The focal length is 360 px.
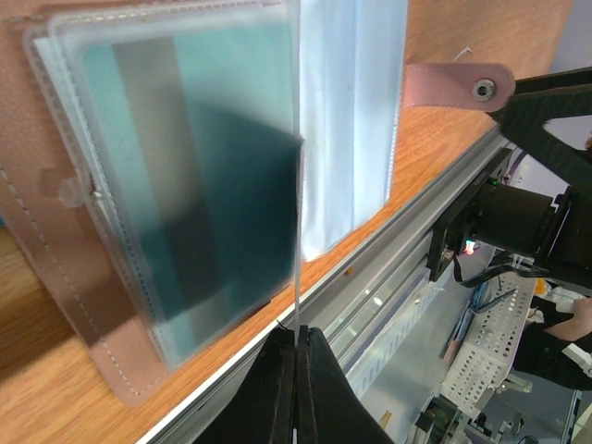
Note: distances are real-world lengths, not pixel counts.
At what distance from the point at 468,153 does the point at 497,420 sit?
353.7 centimetres

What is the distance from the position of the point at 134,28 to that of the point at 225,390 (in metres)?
0.163

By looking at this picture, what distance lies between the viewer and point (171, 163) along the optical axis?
82 mm

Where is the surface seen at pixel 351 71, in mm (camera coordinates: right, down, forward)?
(20, -50, 123)

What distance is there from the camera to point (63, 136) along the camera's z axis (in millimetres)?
73

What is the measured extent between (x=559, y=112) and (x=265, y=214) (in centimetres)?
11.2

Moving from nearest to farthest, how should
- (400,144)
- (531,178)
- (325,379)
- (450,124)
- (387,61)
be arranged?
1. (325,379)
2. (387,61)
3. (400,144)
4. (450,124)
5. (531,178)

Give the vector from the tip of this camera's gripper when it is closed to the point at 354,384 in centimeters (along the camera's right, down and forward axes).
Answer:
(4.6, 9.1, 17.6)

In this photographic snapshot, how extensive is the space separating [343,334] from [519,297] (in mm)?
674

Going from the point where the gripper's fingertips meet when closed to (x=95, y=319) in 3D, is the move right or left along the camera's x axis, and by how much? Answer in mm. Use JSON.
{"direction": "left", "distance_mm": 51}

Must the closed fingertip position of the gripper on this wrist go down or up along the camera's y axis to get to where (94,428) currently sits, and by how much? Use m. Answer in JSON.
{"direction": "down", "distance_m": 0.028}

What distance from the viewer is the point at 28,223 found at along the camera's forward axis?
7.3cm

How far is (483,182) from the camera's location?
35.8 centimetres

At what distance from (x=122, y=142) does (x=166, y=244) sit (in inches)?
1.12

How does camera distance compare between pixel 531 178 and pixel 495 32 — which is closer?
pixel 495 32

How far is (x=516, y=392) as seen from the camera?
316.9 cm

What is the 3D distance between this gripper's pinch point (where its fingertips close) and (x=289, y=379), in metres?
0.027

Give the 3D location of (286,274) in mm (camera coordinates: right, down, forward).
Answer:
(-3, 21, 138)

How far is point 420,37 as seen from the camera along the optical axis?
17.5 cm

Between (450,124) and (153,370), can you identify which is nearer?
(153,370)

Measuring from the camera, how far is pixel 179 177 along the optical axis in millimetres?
85

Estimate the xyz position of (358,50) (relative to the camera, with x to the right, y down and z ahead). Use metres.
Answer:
(0.022, -0.057, 0.122)

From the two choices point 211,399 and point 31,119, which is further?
point 211,399

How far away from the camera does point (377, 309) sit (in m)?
0.261

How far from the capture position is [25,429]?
0.089 metres

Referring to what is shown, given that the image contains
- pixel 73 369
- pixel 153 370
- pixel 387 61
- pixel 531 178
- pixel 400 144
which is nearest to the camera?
pixel 73 369

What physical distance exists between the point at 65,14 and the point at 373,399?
0.357 metres
